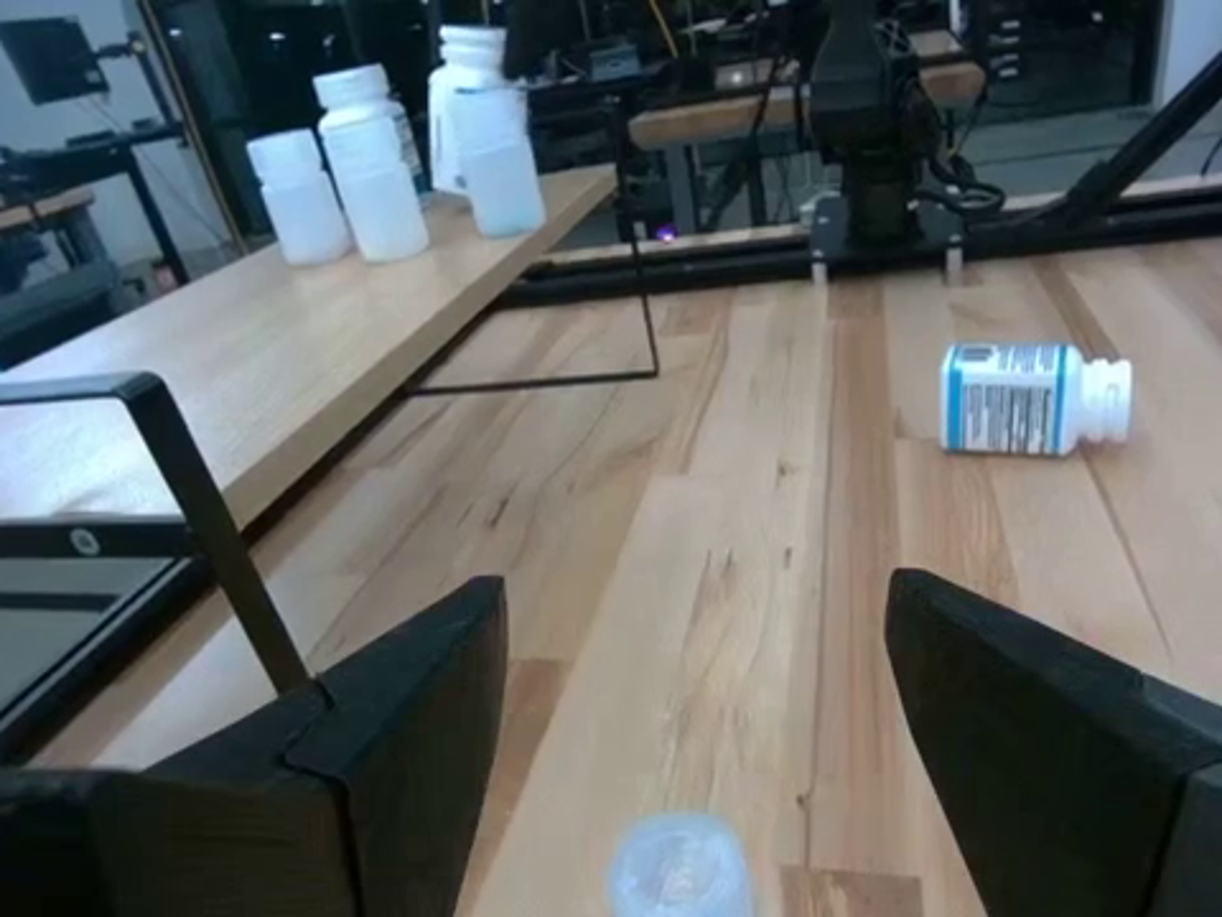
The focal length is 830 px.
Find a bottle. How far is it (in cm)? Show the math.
Position in the image: (1032, 398)
Edges: (1037, 345), (1037, 454)
Apparent size = 454 - 345 = 109 px
Real size ≈ 5.3 cm
Depth = focal length × real size / apparent size = 830 × 5.3 / 109 = 40.4 cm
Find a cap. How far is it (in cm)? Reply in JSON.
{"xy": [360, 85], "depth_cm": 38.6}
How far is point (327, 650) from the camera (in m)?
0.381
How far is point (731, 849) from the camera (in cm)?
18.9
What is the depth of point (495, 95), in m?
0.383
